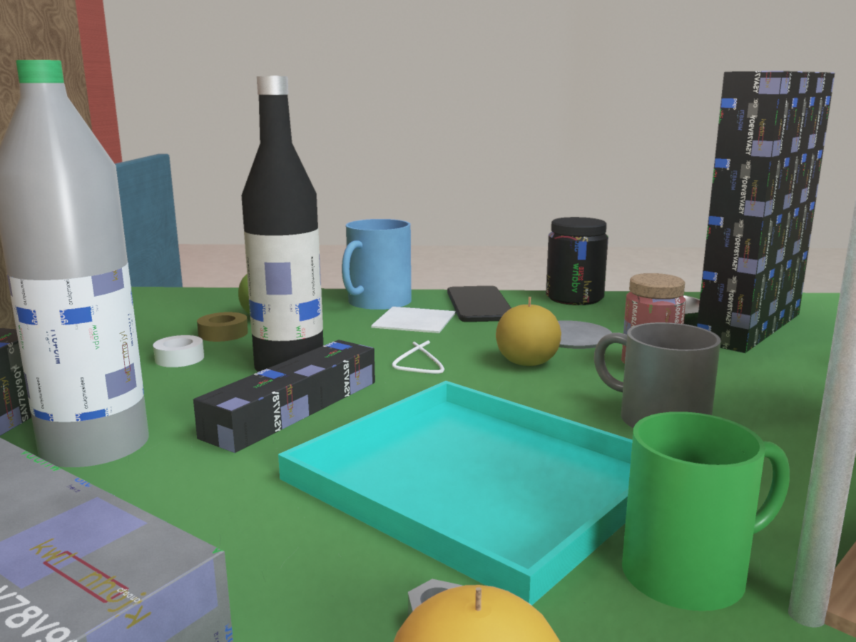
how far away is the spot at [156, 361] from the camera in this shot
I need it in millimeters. 838 mm
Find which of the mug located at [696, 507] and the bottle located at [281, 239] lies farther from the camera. the bottle
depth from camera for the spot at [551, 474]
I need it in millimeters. 593 mm
